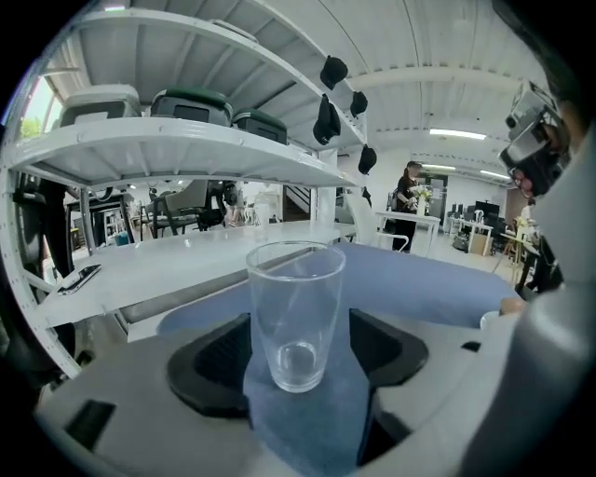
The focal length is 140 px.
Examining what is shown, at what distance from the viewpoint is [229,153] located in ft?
1.322

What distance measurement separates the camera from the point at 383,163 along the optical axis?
3.888 metres

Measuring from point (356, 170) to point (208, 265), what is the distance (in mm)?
5169

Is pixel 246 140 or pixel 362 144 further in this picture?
pixel 362 144

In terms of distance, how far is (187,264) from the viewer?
13.55 inches

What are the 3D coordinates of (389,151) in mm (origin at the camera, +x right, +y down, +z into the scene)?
(2934, -2964, 3691)

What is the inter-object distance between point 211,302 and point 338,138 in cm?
145.2

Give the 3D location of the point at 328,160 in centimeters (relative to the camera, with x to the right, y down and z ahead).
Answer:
(32.8, -95.6, 151.1)

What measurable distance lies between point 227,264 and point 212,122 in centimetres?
48.8

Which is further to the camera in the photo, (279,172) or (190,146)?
(279,172)

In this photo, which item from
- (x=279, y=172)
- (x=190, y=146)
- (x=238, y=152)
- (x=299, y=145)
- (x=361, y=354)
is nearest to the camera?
(x=361, y=354)

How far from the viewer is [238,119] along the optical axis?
1.496 ft

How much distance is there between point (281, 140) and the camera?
61.2 cm

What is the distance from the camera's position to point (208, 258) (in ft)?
1.305

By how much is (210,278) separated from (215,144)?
382 mm

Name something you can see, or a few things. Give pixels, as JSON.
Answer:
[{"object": "clear empty glass", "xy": [294, 313]}]

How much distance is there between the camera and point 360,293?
9.81 inches

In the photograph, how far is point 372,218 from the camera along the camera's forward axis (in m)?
1.176
